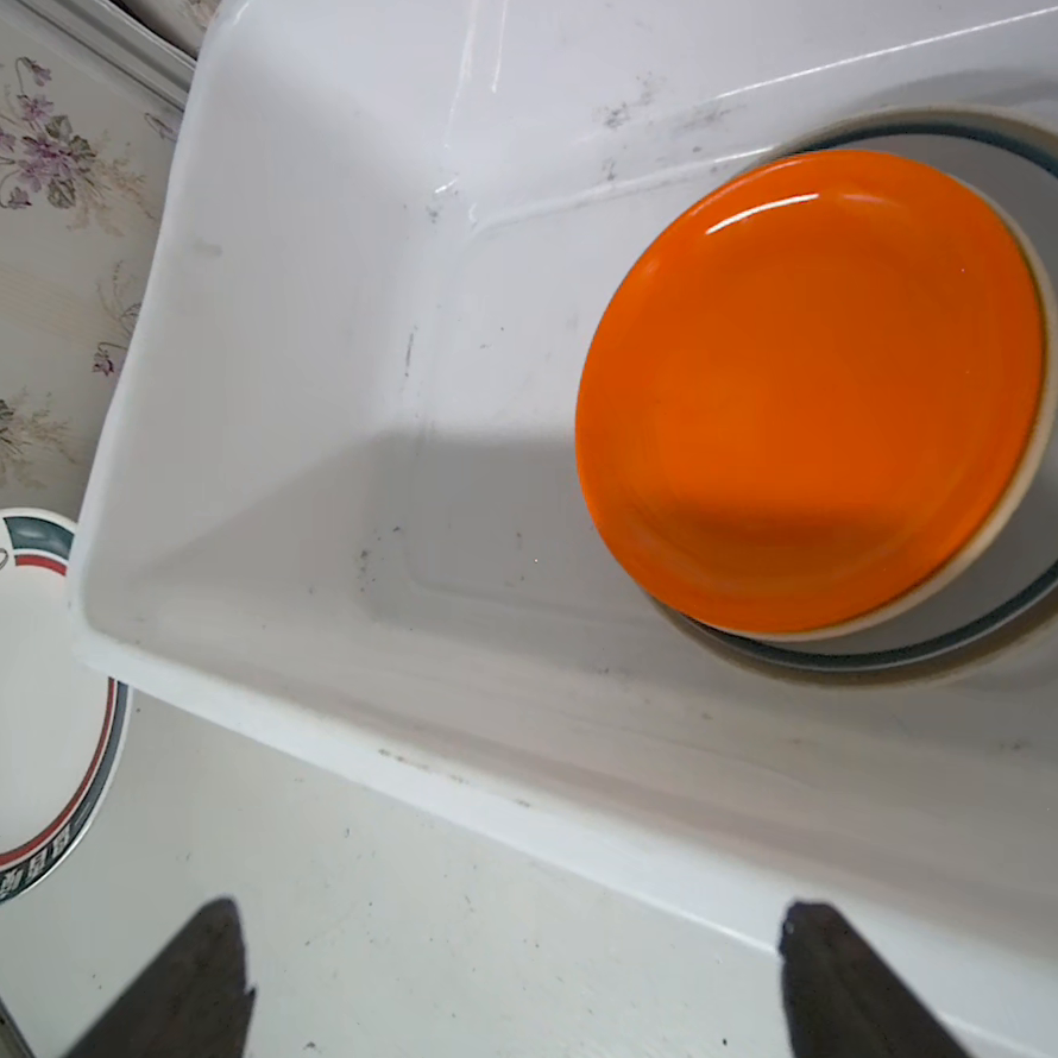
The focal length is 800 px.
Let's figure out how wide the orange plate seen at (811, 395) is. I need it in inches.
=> 6.0
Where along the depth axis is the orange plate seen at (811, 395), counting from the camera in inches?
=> 10.4
